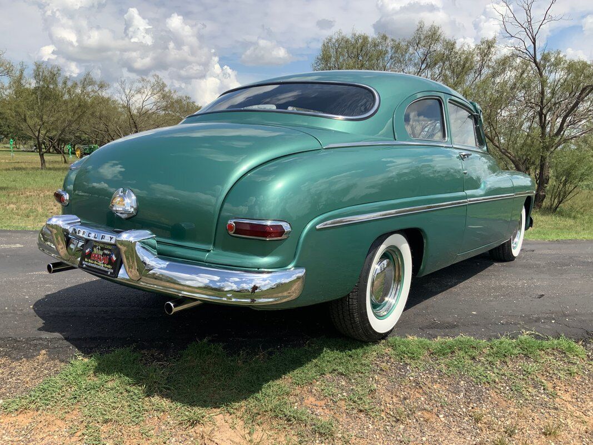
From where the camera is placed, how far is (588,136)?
16922 mm

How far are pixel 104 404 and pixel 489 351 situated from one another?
2.35m

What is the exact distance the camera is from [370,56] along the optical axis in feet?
94.9

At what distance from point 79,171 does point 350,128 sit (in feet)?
5.86

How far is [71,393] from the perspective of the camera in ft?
7.95

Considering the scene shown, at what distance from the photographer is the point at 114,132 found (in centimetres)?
3872

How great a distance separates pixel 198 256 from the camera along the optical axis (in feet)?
7.70

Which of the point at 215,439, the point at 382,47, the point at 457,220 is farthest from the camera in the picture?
the point at 382,47

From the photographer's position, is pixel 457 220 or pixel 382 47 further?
pixel 382 47

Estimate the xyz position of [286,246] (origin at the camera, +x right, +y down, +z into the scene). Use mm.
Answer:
(-49, 119, 2266)

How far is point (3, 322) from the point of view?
336 centimetres

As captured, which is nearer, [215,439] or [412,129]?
[215,439]

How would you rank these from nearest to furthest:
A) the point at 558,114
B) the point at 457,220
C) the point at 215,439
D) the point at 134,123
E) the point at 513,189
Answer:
the point at 215,439
the point at 457,220
the point at 513,189
the point at 558,114
the point at 134,123

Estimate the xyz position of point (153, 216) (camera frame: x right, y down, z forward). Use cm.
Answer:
(-78, -3, 251)

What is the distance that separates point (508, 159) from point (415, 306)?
16371mm

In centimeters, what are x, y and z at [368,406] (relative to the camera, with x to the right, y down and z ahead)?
(37, 96, 239)

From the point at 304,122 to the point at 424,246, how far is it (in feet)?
3.97

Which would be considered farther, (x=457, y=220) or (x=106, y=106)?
(x=106, y=106)

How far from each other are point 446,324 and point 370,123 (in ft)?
5.34

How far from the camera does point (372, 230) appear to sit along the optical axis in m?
2.68

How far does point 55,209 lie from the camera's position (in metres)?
11.8

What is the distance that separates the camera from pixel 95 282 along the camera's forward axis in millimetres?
4379

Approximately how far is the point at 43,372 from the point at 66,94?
107 ft
